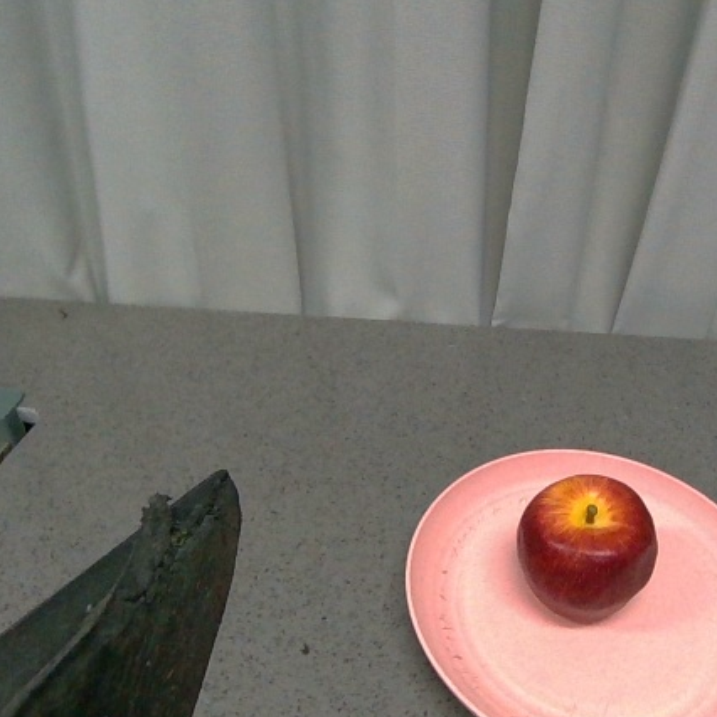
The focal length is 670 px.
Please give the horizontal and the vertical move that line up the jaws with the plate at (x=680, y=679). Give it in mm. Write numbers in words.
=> one hundred nineteen millimetres right and two hundred sixty-eight millimetres down
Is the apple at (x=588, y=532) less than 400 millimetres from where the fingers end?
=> yes
